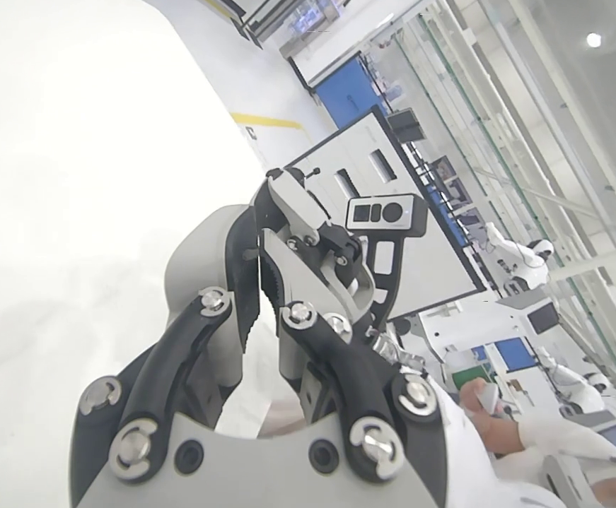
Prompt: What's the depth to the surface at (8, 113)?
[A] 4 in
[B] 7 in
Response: [B] 7 in

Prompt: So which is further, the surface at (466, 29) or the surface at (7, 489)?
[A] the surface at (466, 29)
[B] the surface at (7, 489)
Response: [A] the surface at (466, 29)

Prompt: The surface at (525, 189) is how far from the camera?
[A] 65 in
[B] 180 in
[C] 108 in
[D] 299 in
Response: [B] 180 in

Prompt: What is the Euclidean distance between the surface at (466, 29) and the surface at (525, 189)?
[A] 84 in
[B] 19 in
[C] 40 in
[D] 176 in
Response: [A] 84 in

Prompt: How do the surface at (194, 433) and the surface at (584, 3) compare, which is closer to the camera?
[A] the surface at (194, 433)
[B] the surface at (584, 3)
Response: [A] the surface at (194, 433)

